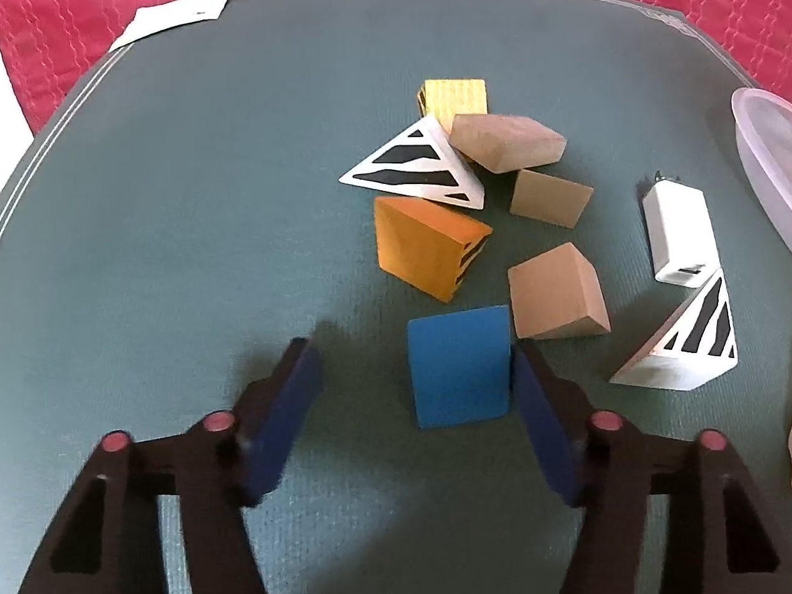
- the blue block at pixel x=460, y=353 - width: 3.0 centimetres.
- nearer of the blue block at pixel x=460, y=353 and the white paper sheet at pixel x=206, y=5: The blue block.
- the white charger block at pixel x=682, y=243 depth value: 13.5 centimetres.
